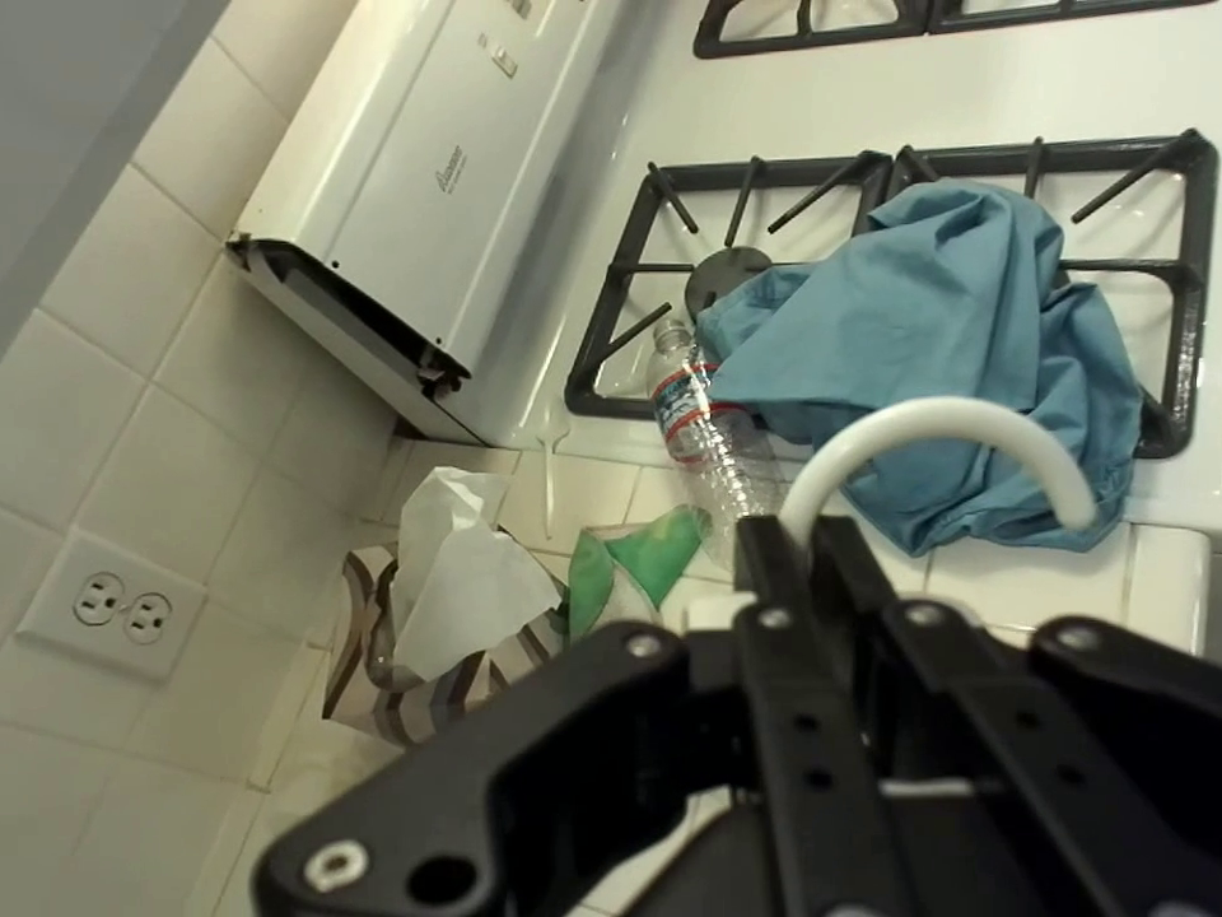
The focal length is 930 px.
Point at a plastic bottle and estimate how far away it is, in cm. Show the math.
Pixel: (716, 441)
Opposite edges: (670, 454), (754, 422)
Apparent size = sqrt((754 - 670)^2 + (454 - 422)^2) = 90 px
True size ≈ 6.4 cm
Distance from the camera = focal length * true size / apparent size = 930 * 6.4 / 90 = 66.1 cm
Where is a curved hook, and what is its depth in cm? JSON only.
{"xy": [926, 418], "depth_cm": 17.0}
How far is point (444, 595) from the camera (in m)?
0.50
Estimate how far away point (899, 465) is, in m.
0.59
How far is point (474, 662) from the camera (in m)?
0.54
